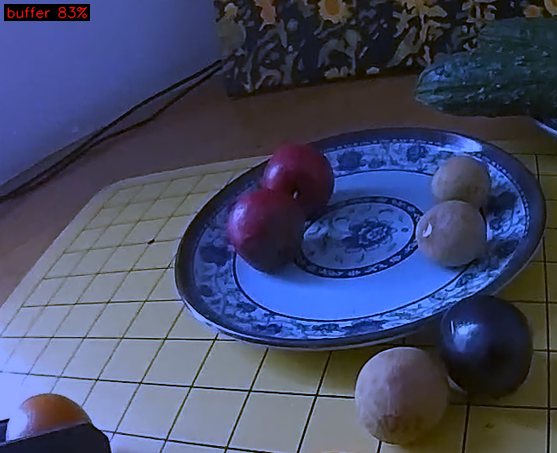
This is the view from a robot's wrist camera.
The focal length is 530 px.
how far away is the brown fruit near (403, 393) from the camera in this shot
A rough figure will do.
12 cm
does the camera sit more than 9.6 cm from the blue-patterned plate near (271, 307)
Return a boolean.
true
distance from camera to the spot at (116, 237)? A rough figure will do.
30 cm
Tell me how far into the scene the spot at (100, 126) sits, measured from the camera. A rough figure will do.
54 cm
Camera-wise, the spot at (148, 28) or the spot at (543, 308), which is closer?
the spot at (543, 308)
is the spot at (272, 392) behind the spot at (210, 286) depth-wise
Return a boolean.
false
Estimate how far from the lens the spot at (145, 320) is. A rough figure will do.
22 cm
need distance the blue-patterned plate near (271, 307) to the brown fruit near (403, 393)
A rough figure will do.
8 cm
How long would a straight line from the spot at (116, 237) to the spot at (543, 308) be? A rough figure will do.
23 cm
